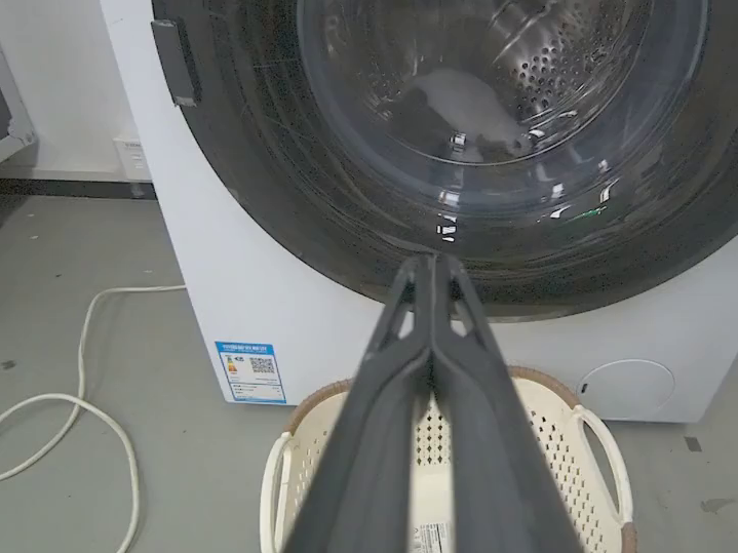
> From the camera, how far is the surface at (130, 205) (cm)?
Somewhere near 119.8cm.
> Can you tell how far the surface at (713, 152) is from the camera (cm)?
34.3cm or so.
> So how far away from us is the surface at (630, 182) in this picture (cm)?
That's 39.0cm.
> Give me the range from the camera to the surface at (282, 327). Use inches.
Estimated at 23.3in.
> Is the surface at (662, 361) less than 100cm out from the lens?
yes
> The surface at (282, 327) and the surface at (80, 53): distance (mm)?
Straight line: 818mm.
